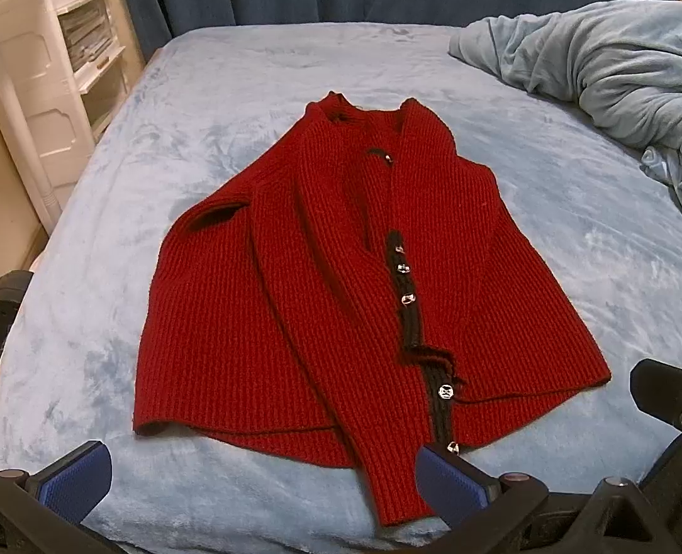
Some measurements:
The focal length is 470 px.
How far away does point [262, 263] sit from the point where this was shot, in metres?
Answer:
Approximately 0.465 metres.
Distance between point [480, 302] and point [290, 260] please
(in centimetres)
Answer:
They're about 19.5 centimetres apart.
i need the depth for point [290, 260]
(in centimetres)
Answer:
Depth: 46.3 centimetres.
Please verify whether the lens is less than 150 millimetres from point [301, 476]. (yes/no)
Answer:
No
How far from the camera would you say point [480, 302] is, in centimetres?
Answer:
Around 46.0 centimetres.
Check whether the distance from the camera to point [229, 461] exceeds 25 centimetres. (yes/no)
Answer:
Yes
